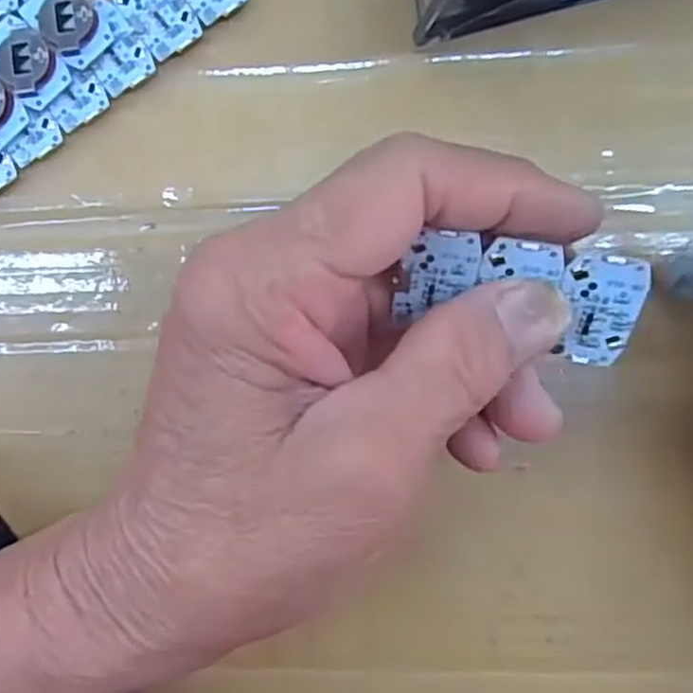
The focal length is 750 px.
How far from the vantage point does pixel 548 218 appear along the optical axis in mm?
171

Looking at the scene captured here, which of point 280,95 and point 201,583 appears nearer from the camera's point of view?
point 201,583

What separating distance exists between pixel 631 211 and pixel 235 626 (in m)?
0.166

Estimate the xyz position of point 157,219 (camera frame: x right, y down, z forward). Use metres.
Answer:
(-0.060, -0.040, 0.228)

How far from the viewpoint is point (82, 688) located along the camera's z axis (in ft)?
0.537

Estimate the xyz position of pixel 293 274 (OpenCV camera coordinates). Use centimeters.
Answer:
(-1.1, -1.5, 14.8)

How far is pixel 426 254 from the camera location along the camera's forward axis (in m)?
0.180

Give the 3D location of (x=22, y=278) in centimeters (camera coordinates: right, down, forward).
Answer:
(-10.3, -2.2, 22.6)

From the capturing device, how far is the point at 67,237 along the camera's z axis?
0.226m

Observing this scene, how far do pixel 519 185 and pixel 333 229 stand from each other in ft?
0.142

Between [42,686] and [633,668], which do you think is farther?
[633,668]

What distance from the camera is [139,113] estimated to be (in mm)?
225

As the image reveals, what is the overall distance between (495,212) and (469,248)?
0.043ft

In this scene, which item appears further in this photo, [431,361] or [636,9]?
[636,9]

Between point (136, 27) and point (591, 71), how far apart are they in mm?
140

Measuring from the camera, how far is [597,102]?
234 millimetres

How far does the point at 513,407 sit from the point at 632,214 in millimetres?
84

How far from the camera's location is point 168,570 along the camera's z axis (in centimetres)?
15.1

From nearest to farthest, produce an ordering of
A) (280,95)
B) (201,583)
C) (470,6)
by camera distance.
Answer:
(201,583) < (470,6) < (280,95)

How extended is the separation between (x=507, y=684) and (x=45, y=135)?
0.219 metres

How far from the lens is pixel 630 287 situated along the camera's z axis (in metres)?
0.178

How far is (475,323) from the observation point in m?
0.166

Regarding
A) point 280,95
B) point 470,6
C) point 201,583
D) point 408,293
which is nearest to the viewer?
point 201,583
